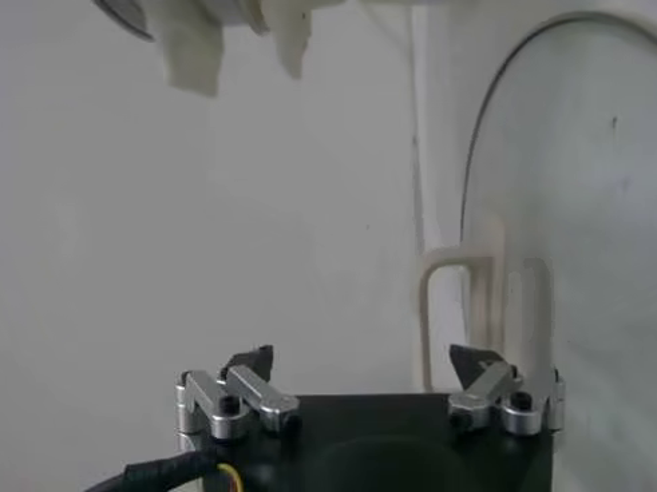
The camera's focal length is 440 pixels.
distance camera to the point at [315, 372] - 63cm
viewer distance to the point at [553, 309] - 23cm
distance camera to the point at [527, 86] - 23cm
range to the point at [317, 366] - 63cm
larger camera distance the point at [382, 274] or the point at [629, 280] - the point at [382, 274]
